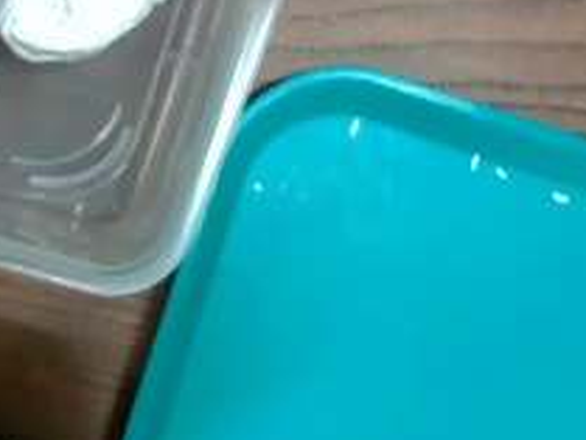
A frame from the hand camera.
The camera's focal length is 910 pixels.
| point (x=508, y=1) distance from viewpoint | 34.0cm |
| point (x=581, y=211) depth from viewpoint | 34.5cm |
| camera-to-point (x=379, y=337) distance | 33.3cm |
